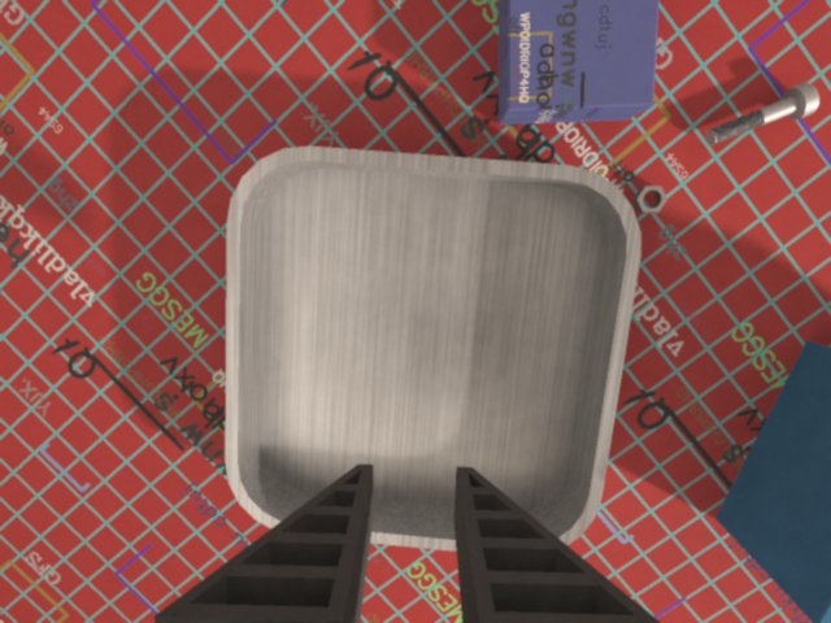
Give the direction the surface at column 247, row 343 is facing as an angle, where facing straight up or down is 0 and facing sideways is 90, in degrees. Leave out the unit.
90
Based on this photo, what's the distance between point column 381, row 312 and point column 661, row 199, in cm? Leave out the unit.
11.5
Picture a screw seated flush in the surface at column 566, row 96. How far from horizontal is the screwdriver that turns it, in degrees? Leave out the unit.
90
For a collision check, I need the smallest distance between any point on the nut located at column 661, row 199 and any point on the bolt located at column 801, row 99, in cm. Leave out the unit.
2.2
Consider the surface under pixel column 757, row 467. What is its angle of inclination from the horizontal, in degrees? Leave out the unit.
90
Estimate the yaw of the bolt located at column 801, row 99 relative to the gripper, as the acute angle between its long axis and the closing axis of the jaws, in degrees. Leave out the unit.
23
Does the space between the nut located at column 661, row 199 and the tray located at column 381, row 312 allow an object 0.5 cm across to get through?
Yes.
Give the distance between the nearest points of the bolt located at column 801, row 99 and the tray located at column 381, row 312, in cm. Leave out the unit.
4.1
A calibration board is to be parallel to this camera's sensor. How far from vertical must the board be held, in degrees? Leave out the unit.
79
